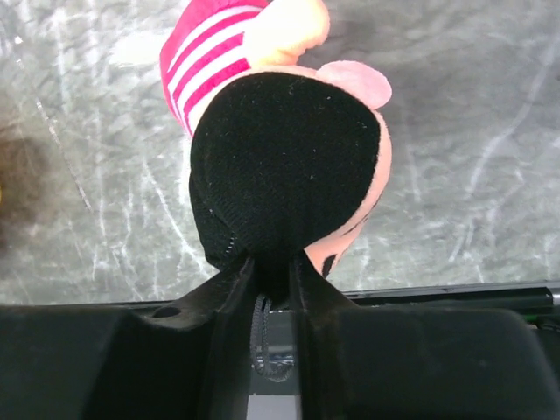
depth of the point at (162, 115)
10.5 in
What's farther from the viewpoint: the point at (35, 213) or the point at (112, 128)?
The point at (35, 213)
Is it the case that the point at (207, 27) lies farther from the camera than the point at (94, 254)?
No
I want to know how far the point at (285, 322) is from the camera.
12.5 in
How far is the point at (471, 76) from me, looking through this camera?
8.5 in
